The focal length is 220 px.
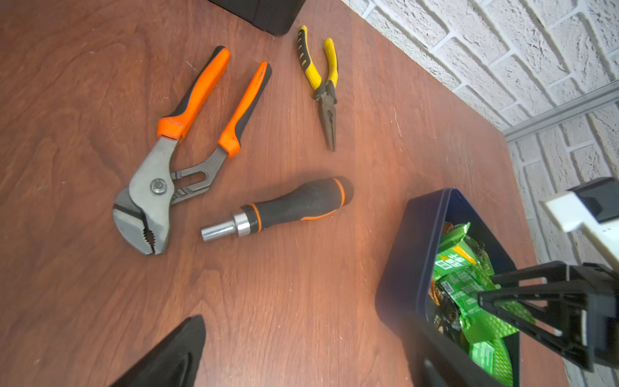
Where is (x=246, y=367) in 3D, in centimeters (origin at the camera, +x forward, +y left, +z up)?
(17.2, 4.6, -12.5)

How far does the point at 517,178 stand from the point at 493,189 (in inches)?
10.19

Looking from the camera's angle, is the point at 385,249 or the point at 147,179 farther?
the point at 385,249

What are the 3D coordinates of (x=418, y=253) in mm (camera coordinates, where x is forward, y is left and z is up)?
(248, -131, -58)

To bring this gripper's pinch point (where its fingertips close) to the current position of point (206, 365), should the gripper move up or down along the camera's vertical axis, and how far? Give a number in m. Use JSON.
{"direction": "down", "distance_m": 0.064}

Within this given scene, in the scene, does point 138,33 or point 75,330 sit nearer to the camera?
point 75,330

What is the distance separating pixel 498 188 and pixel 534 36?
0.983ft

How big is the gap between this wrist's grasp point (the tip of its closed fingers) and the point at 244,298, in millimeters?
105

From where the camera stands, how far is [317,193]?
20.5 cm

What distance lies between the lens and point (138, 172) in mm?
158

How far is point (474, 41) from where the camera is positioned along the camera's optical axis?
455mm

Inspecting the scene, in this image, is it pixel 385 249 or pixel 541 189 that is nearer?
pixel 385 249

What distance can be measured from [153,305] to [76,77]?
171 mm

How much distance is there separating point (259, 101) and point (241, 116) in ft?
0.15

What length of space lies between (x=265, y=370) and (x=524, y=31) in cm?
69.8

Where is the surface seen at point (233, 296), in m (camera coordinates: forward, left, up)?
(0.179, 0.059, -0.075)

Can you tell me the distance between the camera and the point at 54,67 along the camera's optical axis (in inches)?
6.28

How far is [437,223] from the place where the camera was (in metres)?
0.26

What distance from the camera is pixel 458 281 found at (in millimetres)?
265

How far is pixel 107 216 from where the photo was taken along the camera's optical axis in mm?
153

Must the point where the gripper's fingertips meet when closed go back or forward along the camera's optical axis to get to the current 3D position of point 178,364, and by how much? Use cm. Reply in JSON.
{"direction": "back", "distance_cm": 2.2}

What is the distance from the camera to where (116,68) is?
0.588 ft

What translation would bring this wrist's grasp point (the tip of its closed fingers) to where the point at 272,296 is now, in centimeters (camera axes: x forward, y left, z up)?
(10.0, 2.9, -3.1)

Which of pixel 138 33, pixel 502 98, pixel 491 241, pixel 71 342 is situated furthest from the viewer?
pixel 502 98

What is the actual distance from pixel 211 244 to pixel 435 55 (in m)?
0.59

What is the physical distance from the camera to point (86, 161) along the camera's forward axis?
155 millimetres

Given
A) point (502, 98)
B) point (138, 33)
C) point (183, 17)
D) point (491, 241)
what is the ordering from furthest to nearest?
point (502, 98)
point (491, 241)
point (183, 17)
point (138, 33)
